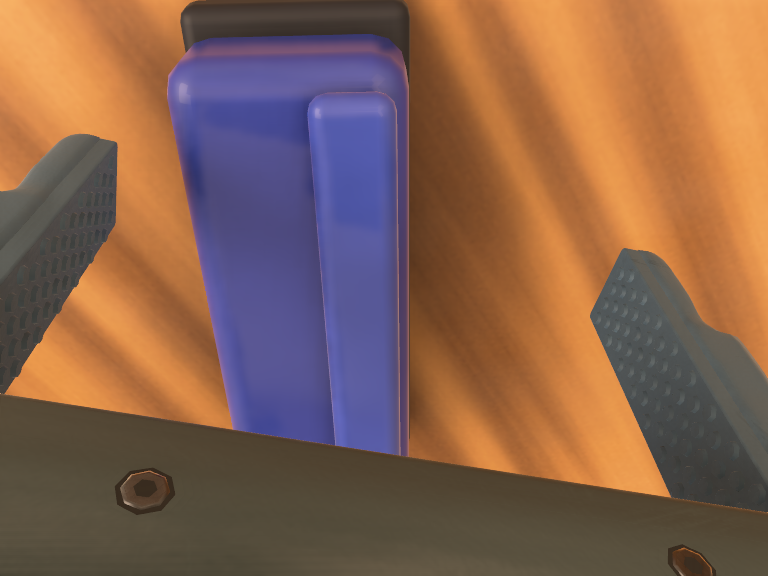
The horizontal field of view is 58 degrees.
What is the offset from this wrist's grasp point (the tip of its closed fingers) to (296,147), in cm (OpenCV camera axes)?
(-1.6, -1.8, -0.6)

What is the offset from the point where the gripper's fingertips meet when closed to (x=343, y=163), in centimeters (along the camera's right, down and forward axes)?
(-0.6, -1.4, -1.2)

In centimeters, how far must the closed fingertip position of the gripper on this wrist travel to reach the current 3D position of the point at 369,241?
0.3

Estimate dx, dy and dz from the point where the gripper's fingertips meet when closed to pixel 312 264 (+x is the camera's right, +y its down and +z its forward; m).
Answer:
(-0.015, 0.006, 0.010)

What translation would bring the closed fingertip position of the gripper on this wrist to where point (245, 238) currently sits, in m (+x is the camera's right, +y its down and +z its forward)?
(-0.030, 0.000, 0.006)

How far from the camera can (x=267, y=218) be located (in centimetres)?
15.5

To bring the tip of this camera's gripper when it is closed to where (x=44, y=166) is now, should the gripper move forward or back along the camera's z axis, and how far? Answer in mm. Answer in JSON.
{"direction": "back", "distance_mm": 29}

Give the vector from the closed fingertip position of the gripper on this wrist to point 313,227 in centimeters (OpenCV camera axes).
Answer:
(-1.4, -0.2, 0.5)

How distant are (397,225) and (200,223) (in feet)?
0.149

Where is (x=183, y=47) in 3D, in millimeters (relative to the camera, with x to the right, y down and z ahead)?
(-51, -61, 175)

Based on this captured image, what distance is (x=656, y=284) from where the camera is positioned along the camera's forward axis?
142 millimetres

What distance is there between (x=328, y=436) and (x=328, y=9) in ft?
0.369

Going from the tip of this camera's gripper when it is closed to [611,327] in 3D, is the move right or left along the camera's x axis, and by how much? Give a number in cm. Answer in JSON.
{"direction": "right", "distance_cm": 5.2}

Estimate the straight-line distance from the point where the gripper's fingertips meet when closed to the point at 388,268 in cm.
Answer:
0.8

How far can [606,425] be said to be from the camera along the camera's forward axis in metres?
0.252

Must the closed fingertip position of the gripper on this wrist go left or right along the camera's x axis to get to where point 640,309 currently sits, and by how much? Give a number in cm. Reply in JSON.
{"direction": "right", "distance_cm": 5.5}

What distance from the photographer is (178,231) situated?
0.205 meters

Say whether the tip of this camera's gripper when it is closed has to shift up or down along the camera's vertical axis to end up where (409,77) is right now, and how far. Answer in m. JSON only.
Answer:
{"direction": "up", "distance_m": 0.041}

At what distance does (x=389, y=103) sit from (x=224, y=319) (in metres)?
0.071

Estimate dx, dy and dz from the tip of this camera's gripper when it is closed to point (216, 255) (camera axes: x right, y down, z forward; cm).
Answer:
(-3.7, 0.4, 0.9)
